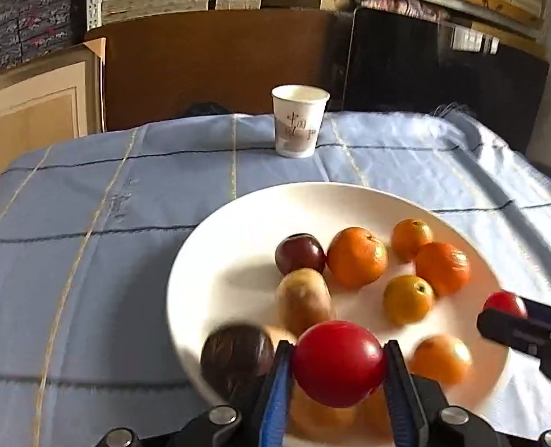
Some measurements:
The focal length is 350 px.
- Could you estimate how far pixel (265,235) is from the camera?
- 30.6 cm.
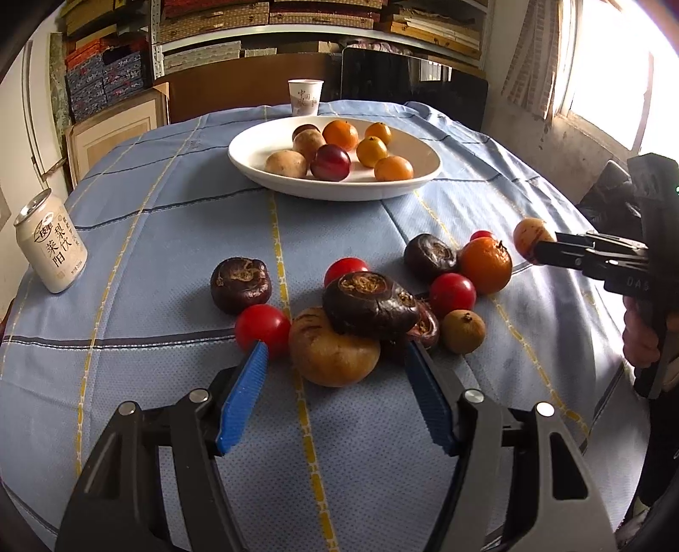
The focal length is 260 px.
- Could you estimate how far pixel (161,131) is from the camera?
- 44.1 cm.
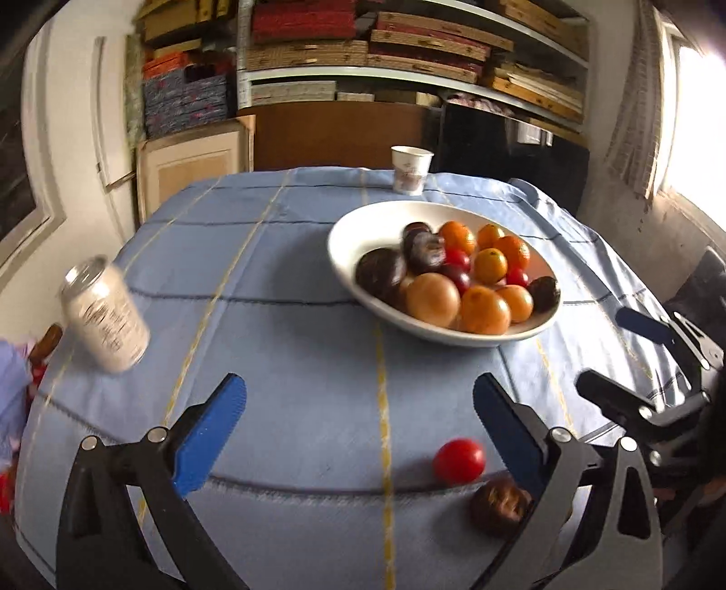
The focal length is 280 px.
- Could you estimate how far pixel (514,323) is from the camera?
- 22.7 cm.
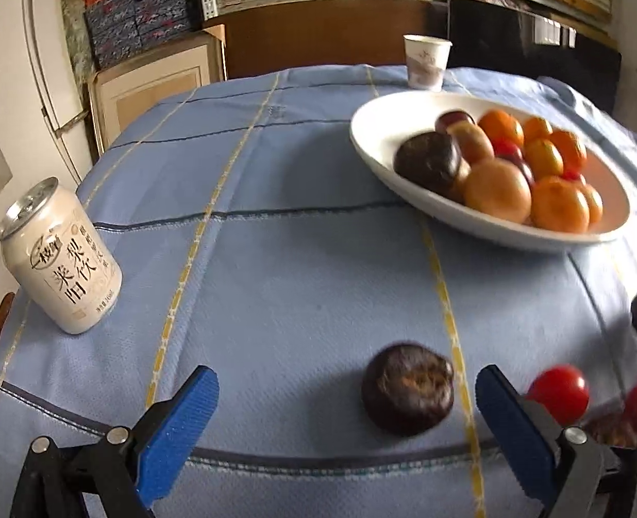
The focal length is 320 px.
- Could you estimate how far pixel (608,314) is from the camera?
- 14.0 cm.
